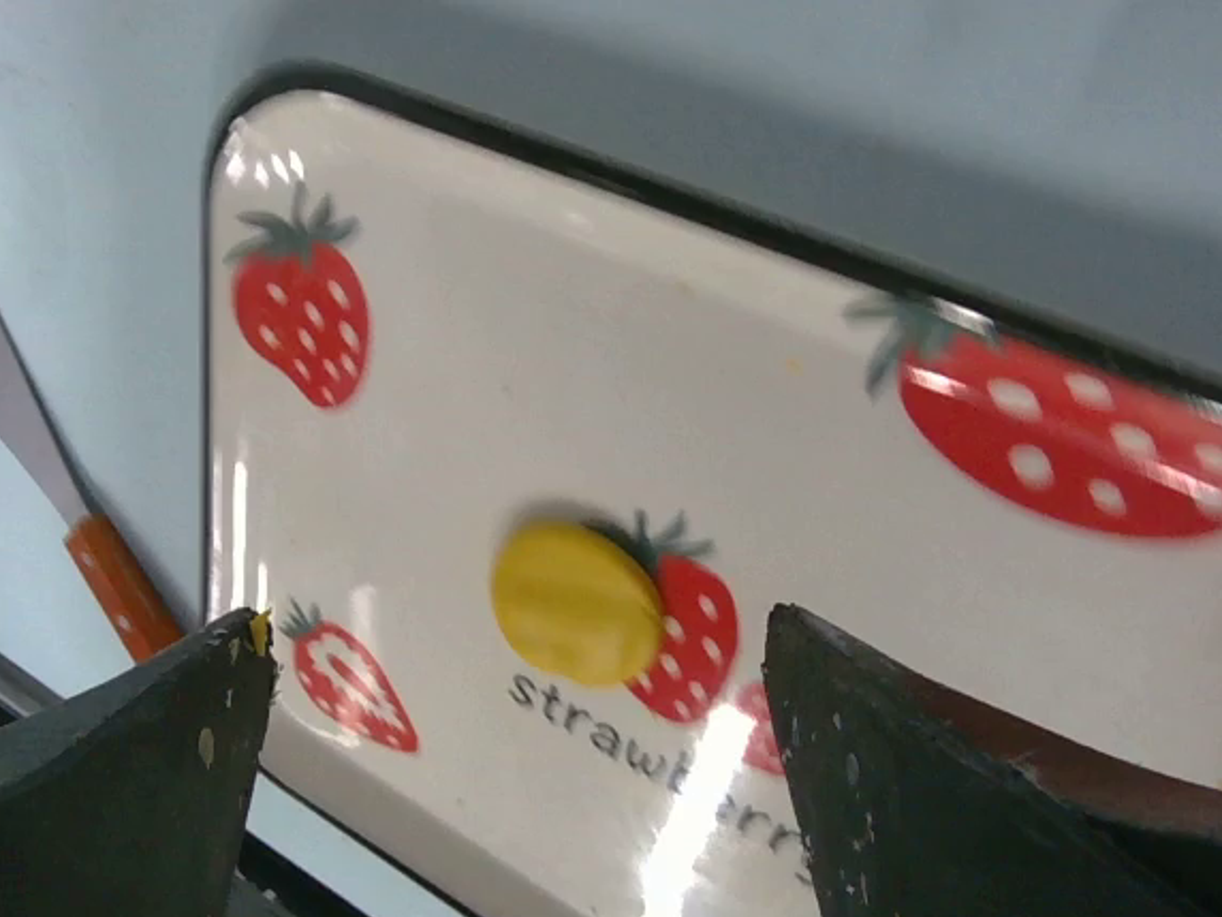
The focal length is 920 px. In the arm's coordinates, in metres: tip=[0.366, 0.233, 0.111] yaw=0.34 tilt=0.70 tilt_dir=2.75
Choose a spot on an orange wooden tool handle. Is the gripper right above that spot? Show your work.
Orange wooden tool handle: pixel (131, 603)
Where the gripper would land: (726, 447)
Error right in the picture ≈ -0.241 m
Error up in the picture ≈ -0.113 m
Picture right, in the arm's axes = (cos(yaw), sin(yaw)) = (cos(0.34), sin(0.34)) = (0.943, 0.333)
Picture up, in the arm's axes = (-sin(yaw), cos(yaw)) = (-0.333, 0.943)
Move = error right * picture right + error up * picture up = -0.241 * (0.943, 0.333) + (-0.113) * (-0.333, 0.943) = (-0.190, -0.187) m
New position = tip + move = (0.366, 0.233) + (-0.190, -0.187) = (0.176, 0.046) m
Distance to move = sqrt((-0.190)^2 + (-0.187)^2) = 0.267 m
Lined up (within 0.02 m)? 0.267 >= 0.02, so no
